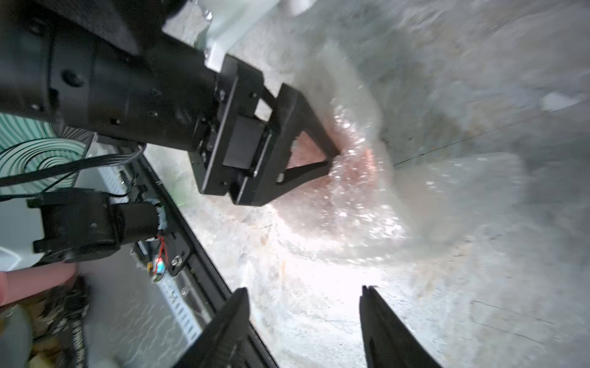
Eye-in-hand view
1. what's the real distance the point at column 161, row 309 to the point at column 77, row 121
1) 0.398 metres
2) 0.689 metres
1) 0.398 metres
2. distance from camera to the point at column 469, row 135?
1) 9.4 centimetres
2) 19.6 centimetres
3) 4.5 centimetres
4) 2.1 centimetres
2) 19.6 centimetres
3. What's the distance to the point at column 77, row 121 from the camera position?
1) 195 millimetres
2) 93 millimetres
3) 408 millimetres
2) 93 millimetres
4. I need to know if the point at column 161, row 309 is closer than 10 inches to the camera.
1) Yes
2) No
2) No
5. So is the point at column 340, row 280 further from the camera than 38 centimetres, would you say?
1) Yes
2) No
2) No
